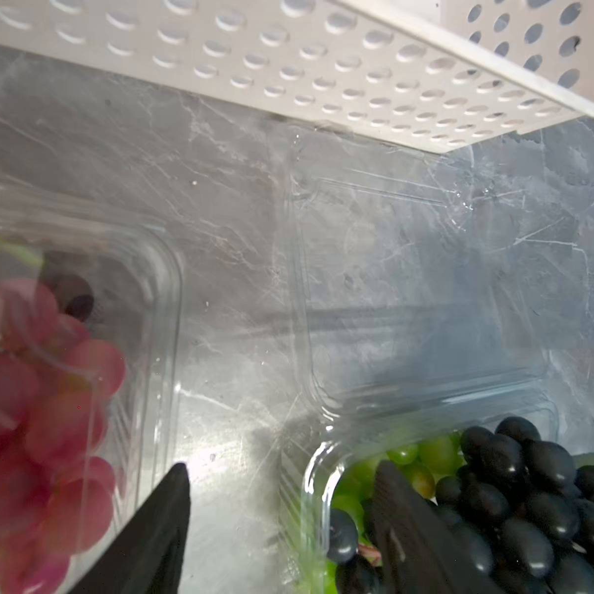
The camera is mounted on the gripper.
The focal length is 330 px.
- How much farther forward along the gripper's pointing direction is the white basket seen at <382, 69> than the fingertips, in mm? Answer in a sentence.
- The forward distance from the fingertips along the gripper's pointing direction to the white basket seen at <382, 69> is 85 millimeters.
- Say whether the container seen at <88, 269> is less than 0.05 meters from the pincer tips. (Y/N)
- N
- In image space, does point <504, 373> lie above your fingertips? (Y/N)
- Y.
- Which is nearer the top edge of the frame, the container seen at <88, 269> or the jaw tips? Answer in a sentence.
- The container seen at <88, 269> is nearer the top of the frame than the jaw tips.
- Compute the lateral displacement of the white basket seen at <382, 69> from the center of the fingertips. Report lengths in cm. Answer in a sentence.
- To be in line with the white basket seen at <382, 69>, the fingertips should slide 3.7 centimeters right.
